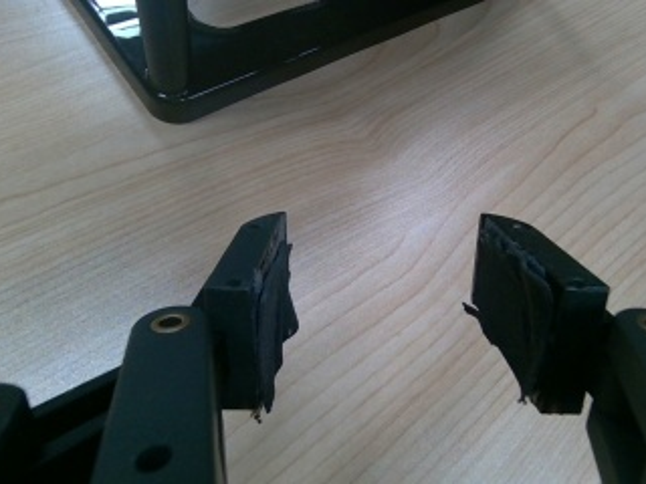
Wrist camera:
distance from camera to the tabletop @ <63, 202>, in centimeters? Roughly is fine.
16 centimeters

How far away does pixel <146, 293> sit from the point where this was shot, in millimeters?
154 millimeters

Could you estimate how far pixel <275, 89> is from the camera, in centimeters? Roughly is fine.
20 centimeters

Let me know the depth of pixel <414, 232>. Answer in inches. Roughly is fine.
7 inches

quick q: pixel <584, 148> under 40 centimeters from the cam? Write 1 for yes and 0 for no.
1

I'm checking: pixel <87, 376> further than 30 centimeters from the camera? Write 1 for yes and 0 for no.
0

